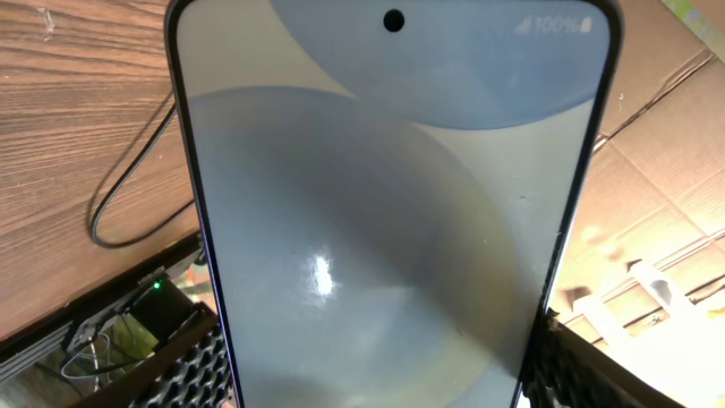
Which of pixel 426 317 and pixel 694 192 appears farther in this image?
pixel 694 192

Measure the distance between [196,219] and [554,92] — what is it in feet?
1.817

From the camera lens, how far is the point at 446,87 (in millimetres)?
64

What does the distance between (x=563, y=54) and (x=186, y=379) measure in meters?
0.091

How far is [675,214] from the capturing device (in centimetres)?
78.6

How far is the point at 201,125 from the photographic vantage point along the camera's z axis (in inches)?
2.74

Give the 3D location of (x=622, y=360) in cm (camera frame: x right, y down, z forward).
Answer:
(64.7, 39.0, 91.1)

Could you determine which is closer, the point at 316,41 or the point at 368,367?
the point at 316,41

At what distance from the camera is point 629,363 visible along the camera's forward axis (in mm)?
907

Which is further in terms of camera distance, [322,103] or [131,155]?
[131,155]

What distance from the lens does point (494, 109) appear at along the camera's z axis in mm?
65

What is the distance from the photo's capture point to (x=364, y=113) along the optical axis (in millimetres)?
67

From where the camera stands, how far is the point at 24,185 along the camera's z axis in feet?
0.744

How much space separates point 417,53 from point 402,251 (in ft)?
0.128

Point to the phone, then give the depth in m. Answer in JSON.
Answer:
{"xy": [391, 215], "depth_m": 0.075}

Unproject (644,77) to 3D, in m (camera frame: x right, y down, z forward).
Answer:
(0.559, -0.254, 0.727)

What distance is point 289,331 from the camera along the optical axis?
9.1cm

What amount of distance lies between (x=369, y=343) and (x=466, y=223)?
4.0 cm
